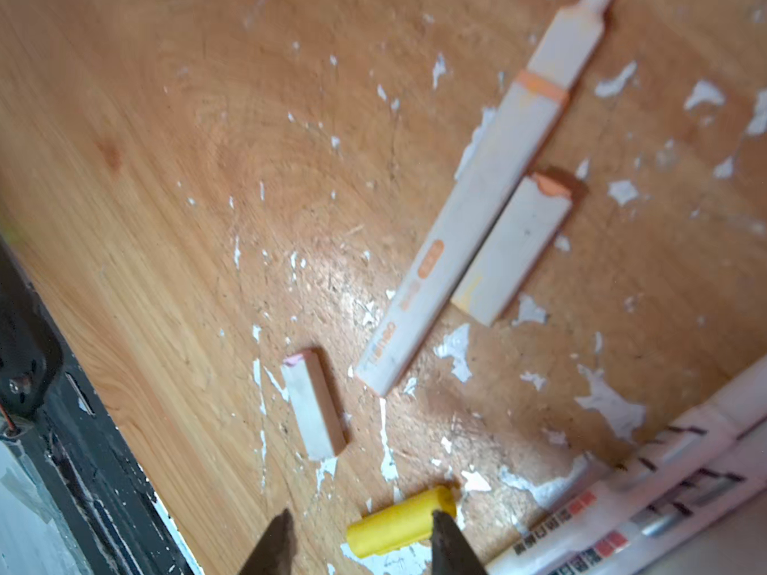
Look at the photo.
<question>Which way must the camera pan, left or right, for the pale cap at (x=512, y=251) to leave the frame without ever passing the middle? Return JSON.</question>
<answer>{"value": "left"}</answer>
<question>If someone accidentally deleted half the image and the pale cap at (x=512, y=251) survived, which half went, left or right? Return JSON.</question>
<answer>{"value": "left"}</answer>
